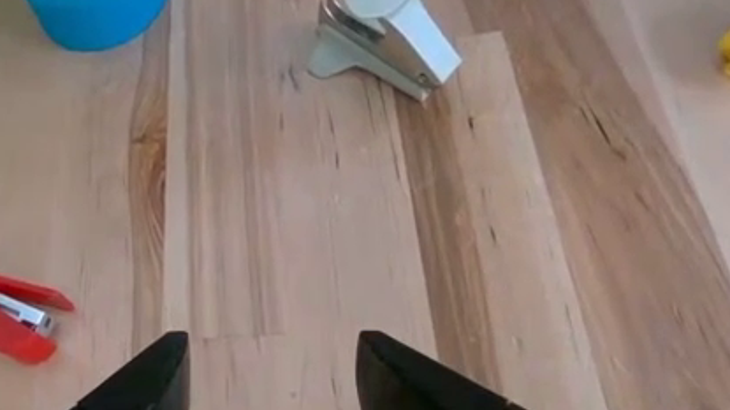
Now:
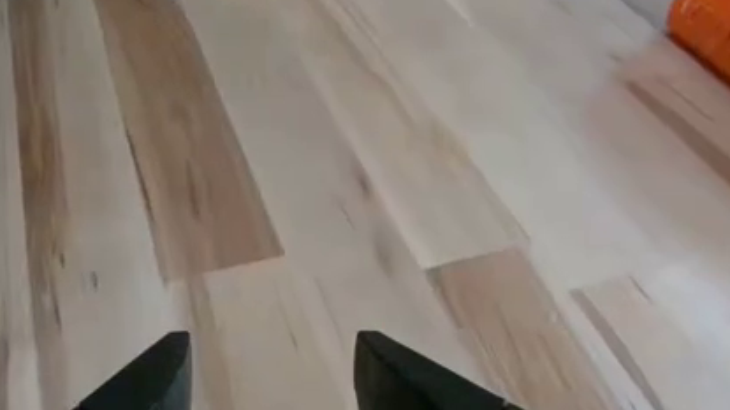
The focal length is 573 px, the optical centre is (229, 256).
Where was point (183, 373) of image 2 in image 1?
on the gripper
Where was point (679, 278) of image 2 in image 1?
out of view
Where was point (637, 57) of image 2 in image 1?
out of view
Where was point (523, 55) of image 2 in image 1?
out of view
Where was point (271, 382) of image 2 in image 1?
out of view
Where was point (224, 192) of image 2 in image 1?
out of view
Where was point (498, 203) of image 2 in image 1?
out of view
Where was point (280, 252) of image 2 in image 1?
out of view
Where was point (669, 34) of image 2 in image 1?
out of view
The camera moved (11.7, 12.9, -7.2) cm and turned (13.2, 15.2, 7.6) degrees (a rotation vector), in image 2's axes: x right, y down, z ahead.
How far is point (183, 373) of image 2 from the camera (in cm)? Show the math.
Match in image 1: it moves with the camera, so can't triangulate
Depth by eye: about 9.1 cm
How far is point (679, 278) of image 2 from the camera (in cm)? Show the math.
Match in image 1: out of view, so can't triangulate
Depth by eye: about 19.6 cm
